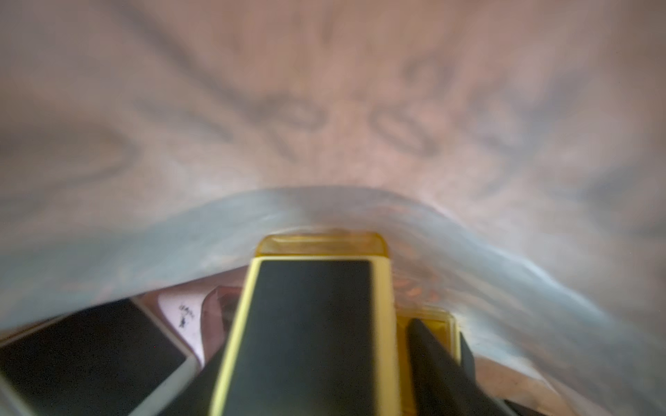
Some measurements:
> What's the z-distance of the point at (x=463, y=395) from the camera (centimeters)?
6 cm.
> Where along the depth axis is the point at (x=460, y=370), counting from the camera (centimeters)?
Maybe 7 cm.
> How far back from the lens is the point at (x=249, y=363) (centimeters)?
The point at (x=249, y=363) sits about 7 cm away.
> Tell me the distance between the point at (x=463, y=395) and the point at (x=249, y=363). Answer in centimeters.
Looks like 6 cm.
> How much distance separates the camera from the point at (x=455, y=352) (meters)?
I'd estimate 0.12 m.
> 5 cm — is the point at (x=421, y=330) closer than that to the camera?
Nope
